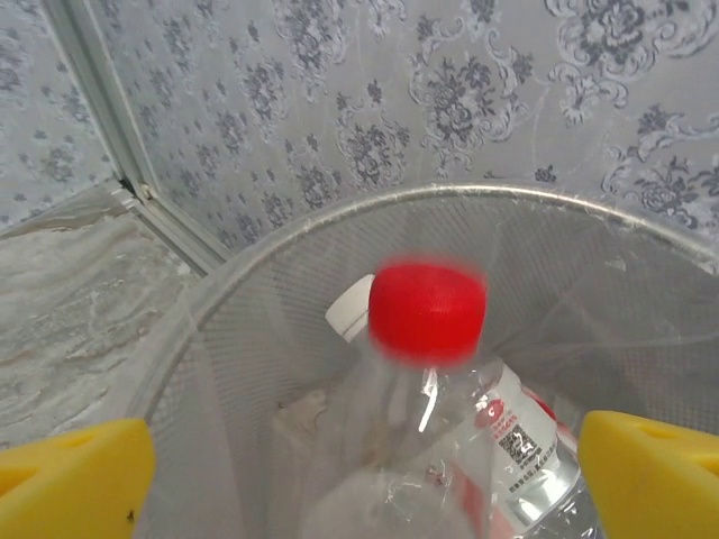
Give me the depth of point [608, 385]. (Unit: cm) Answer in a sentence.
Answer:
The camera is 24.8 centimeters from point [608, 385].
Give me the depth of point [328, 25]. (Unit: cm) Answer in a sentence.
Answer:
The camera is 26.4 centimeters from point [328, 25].
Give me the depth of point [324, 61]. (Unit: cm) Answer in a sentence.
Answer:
The camera is 28.4 centimeters from point [324, 61].
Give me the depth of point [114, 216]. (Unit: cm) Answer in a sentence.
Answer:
The camera is 56.4 centimeters from point [114, 216].
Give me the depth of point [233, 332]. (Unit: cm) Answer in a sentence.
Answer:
The camera is 17.2 centimeters from point [233, 332].
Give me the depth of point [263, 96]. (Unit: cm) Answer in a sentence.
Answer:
The camera is 35.1 centimeters from point [263, 96].
